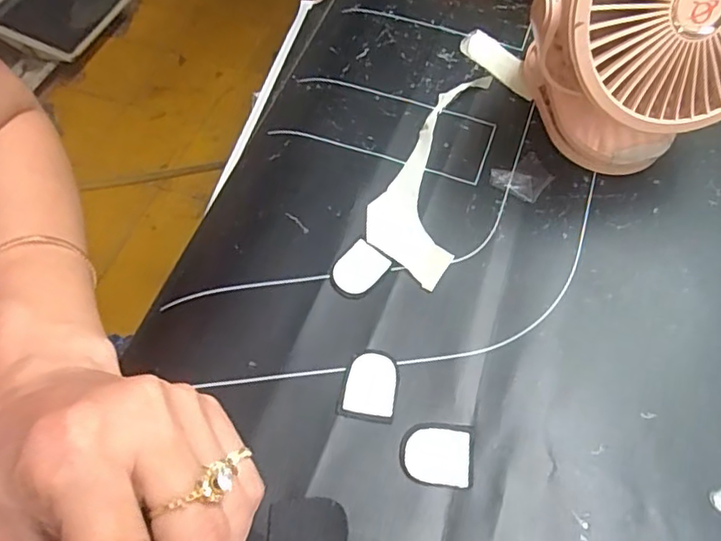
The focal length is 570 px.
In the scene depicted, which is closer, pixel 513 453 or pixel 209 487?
pixel 209 487

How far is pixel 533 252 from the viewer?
32.1 centimetres

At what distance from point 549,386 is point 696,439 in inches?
2.85

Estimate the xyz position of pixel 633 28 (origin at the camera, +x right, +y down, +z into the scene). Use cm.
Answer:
(12.9, -11.4, 24.6)

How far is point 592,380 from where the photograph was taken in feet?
0.933

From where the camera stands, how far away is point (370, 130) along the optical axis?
0.363 metres

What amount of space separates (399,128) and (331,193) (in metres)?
0.065

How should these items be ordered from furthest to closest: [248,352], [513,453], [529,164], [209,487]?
[529,164], [248,352], [513,453], [209,487]

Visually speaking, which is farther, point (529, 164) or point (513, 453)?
point (529, 164)

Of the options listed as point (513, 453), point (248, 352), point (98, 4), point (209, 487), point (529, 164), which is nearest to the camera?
point (209, 487)

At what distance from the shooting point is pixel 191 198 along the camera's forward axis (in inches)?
47.73

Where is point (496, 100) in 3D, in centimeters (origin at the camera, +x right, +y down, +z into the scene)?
(9.4, -11.7, 37.3)

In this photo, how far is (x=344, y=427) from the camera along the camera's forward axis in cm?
28.0

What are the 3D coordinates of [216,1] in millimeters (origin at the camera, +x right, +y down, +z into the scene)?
(-358, -679, 1410)

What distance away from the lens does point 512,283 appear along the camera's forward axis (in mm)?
312

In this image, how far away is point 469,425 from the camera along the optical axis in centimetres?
27.7

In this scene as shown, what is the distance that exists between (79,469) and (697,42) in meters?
0.301

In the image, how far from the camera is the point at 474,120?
0.365 m

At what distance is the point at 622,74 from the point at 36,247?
0.293 metres

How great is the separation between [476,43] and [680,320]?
23.3 centimetres

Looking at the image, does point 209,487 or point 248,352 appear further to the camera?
point 248,352

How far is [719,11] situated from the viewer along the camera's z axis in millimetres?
243

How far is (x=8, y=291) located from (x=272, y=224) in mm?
131
